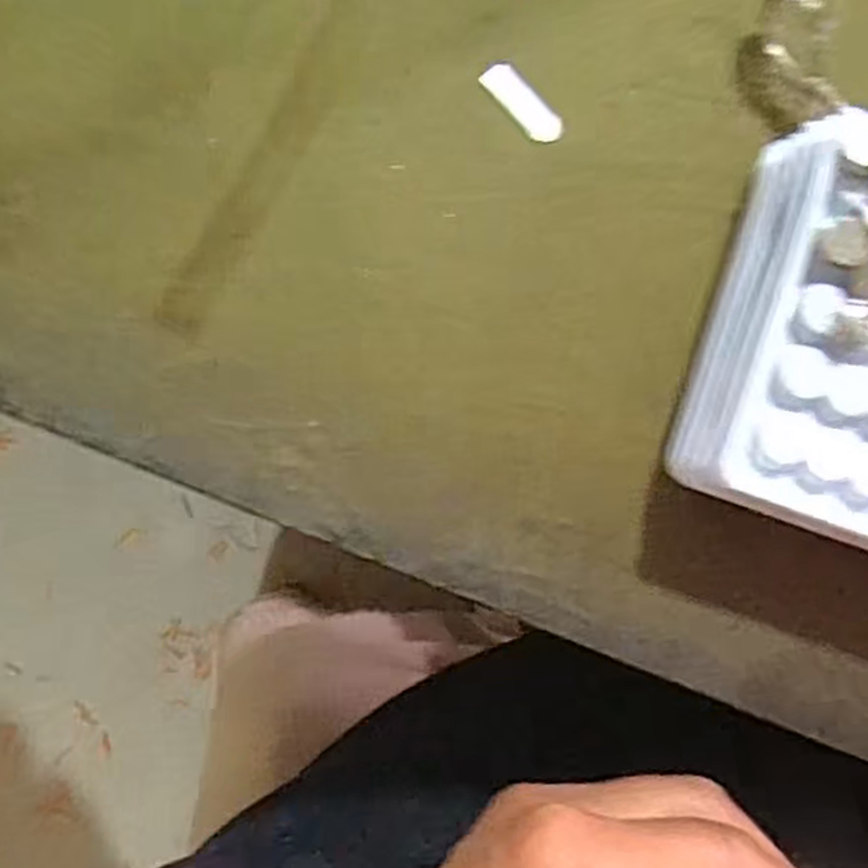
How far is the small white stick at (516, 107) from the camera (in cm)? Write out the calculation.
Edge pixels: (488, 67), (557, 141)
Actual span ≈ 2.6 cm
Span in the image = √((557 − 488)² + (141 − 67)²) = 101 px
Focal length ≈ 860 px
Distance = focal length × actual span / span in the image = 860 × 2.6 / 101 = 22.1 cm
